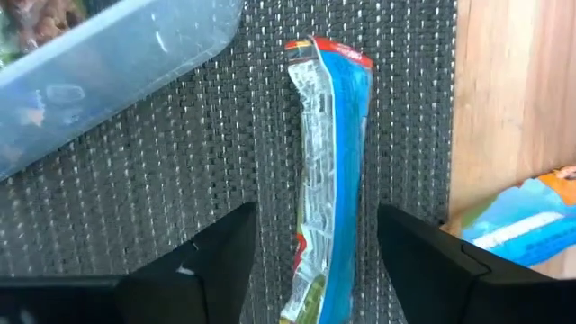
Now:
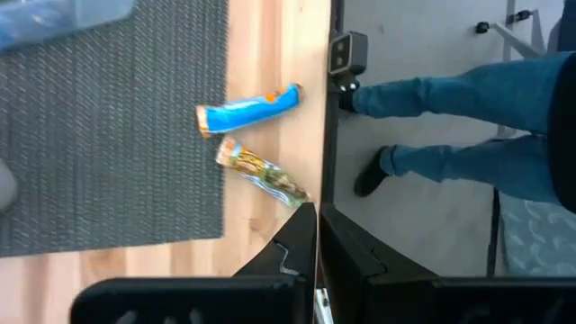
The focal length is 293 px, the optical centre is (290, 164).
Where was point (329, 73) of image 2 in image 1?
out of view
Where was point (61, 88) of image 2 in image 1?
[119, 236]
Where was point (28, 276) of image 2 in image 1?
out of view
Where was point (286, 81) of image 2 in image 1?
out of view
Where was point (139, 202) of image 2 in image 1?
out of view
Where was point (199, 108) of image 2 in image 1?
hidden
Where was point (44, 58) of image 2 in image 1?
[79, 180]
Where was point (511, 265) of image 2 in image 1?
out of view
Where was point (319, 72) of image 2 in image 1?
out of view
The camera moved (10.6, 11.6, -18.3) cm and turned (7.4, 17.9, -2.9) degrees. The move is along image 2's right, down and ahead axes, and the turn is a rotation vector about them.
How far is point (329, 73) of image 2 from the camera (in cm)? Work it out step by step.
In image 1: out of view, so can't triangulate
Depth: about 37.7 cm
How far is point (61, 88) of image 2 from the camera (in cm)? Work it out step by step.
In image 1: (119, 236)
Lens distortion: small
With the camera's turn undone = (119, 236) rotated by (-7.4, -17.9, 2.9) degrees = (-58, 292)
Parallax in y = 292 - 88 = 204 px
Pixels from centre = 292 - 164 = 128 px
Depth = (focal length * move down - pixels from centre * move ahead) / parallax = (293 * 11.6 - 128 * (-18.3)) / 204 = (3398.8 - (-2342.4)) / 204 = 5741.2 / 204 = 28.1 cm
